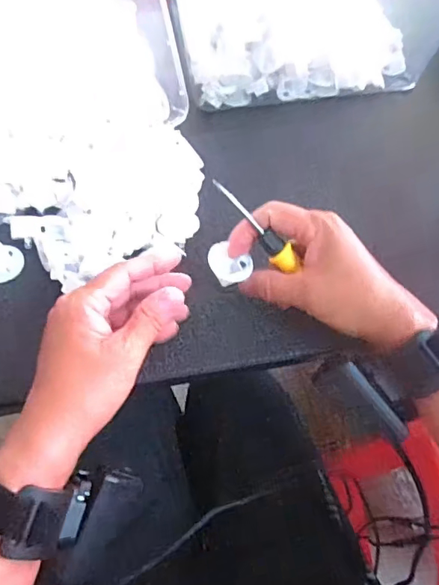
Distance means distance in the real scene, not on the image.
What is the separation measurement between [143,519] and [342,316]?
290mm

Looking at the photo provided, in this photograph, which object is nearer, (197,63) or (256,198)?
(197,63)

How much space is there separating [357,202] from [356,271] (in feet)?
1.580

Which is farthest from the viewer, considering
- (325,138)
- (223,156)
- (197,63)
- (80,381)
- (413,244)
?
(223,156)

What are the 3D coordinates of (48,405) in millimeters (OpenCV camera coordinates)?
(-96, 63, 273)

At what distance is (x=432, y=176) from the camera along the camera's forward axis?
2.191ft

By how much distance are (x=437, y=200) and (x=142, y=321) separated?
52.2 centimetres

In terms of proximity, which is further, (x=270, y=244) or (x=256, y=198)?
(x=256, y=198)

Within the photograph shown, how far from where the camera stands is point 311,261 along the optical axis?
0.323m

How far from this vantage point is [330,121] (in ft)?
2.509

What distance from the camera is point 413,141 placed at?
2.239 ft

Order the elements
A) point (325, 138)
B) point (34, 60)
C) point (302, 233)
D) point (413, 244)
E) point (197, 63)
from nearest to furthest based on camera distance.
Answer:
point (302, 233)
point (34, 60)
point (197, 63)
point (413, 244)
point (325, 138)

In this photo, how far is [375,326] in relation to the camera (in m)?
0.311

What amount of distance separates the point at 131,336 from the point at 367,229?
0.553 metres

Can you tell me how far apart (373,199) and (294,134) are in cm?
17.5

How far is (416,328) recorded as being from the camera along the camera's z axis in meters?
0.302

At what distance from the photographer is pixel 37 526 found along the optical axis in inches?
10.13

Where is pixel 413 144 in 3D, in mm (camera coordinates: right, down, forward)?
(273, -210, 683)

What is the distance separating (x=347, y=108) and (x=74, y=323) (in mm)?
611

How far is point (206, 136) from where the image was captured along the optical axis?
2.792 feet

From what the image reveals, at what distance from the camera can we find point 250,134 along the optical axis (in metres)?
0.832

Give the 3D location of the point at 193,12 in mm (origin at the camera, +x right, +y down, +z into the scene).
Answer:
(-27, -285, 494)
